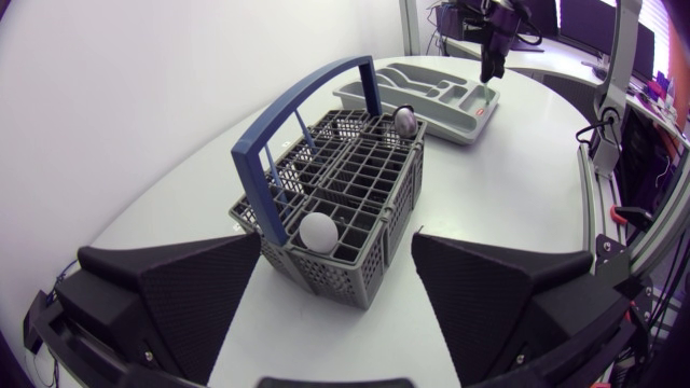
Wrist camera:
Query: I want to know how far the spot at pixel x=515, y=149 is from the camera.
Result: From the viewpoint of this photo, the spot at pixel x=515, y=149 is 39 cm away.
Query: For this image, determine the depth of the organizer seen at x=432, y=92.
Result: The organizer seen at x=432, y=92 lies at roughly 54 cm from the camera.
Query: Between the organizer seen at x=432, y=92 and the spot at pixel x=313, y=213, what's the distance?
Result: Straight-line distance, the organizer seen at x=432, y=92 to the spot at pixel x=313, y=213: 51 cm.
